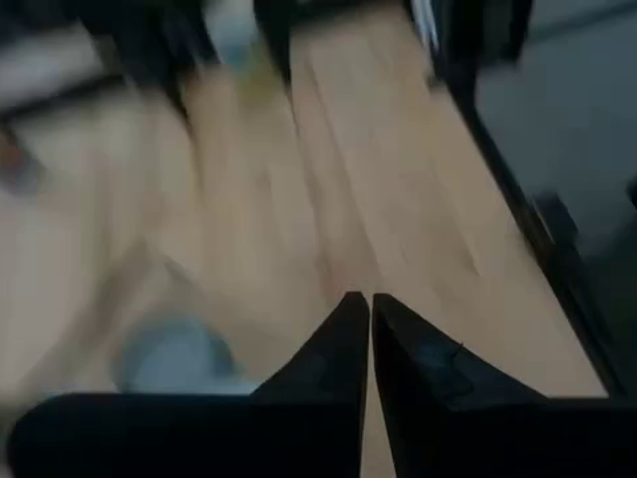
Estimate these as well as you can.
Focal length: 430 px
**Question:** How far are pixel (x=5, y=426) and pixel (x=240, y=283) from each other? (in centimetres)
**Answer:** 23.6 centimetres

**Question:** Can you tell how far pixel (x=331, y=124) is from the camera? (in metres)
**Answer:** 0.552 metres

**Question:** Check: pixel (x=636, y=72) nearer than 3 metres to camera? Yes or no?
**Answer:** yes

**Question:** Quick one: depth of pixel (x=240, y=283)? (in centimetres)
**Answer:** 47.5 centimetres

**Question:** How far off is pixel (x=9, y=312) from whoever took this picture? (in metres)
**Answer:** 0.523 metres

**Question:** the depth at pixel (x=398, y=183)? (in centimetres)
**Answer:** 49.1 centimetres

